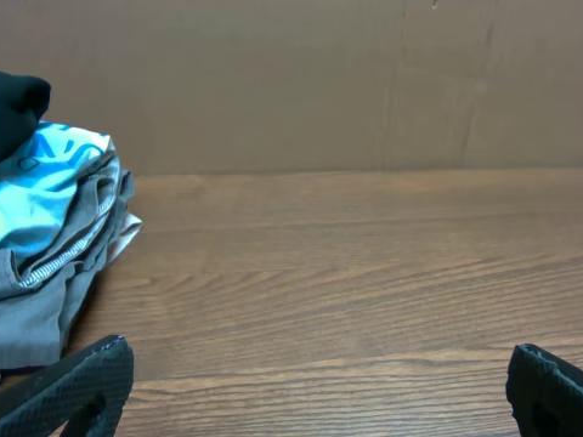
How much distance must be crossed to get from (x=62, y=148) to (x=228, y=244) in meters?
0.18

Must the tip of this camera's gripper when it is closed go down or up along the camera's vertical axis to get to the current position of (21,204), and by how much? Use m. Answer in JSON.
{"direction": "up", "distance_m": 0.044}

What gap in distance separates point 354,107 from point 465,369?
41.6 cm

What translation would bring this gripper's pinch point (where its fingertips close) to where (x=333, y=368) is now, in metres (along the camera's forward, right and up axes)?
(0.206, 0.026, -0.081)

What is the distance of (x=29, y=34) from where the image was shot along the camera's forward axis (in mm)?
507

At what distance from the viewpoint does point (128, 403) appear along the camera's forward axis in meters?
0.28

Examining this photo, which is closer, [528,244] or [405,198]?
[528,244]

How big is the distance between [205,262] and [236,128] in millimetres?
248

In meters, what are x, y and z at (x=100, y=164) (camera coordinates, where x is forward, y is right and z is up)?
(0.409, -0.190, 0.054)

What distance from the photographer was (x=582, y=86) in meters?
0.62

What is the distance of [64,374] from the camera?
0.248 feet

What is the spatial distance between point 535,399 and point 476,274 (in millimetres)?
351

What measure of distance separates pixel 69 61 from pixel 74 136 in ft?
0.67

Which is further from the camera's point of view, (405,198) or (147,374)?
(405,198)

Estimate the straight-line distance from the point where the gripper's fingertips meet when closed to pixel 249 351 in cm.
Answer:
23.7

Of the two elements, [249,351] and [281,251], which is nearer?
[249,351]

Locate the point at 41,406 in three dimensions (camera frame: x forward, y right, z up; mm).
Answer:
(69, -42, -32)

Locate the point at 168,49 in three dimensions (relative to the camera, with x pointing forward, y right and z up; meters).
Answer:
(0.529, -0.160, 0.222)

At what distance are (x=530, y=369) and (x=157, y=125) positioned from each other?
1.889 ft

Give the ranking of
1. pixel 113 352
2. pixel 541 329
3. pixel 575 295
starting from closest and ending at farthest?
pixel 113 352, pixel 541 329, pixel 575 295

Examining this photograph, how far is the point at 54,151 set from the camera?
1.213 ft

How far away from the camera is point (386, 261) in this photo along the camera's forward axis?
0.42m

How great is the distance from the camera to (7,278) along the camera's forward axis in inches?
10.47

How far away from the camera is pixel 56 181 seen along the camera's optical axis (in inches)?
14.07

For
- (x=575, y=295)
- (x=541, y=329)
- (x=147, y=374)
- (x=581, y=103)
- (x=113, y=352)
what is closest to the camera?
(x=113, y=352)

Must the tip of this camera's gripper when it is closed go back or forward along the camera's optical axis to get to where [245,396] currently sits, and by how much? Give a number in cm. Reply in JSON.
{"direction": "forward", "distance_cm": 18.6}

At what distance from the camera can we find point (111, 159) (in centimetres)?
42.8
